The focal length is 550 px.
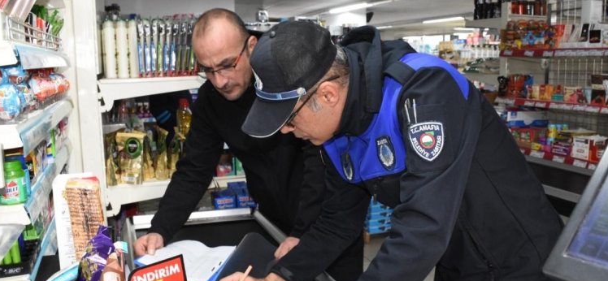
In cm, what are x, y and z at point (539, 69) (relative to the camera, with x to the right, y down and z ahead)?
(231, -70, 537)

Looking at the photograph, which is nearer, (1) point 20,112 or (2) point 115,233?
(1) point 20,112

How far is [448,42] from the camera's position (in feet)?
36.4

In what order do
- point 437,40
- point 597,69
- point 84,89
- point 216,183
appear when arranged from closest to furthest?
1. point 84,89
2. point 216,183
3. point 597,69
4. point 437,40

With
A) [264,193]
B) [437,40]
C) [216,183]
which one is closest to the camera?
[264,193]

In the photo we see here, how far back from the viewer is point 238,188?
3271 mm

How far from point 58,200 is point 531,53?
4.31 meters

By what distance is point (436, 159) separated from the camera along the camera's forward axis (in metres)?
1.19

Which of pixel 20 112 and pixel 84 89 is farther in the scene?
pixel 84 89

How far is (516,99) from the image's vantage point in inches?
196

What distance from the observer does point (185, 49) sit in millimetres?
3301

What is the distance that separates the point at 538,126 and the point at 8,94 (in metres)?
4.70

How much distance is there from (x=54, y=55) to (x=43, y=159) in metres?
0.46

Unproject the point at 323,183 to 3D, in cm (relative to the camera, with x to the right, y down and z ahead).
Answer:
(7, 16, 201)

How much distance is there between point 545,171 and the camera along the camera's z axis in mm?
4371

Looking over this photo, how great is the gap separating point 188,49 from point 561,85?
3.13 m

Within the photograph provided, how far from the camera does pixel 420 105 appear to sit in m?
1.21

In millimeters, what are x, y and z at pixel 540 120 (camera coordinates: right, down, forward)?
(2183, -184, 5053)

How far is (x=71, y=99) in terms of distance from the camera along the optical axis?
9.75ft

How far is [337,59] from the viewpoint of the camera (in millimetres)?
1357

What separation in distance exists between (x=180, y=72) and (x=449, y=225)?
8.05 ft

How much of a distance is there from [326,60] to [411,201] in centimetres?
39

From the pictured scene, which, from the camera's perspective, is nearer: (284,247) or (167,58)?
(284,247)
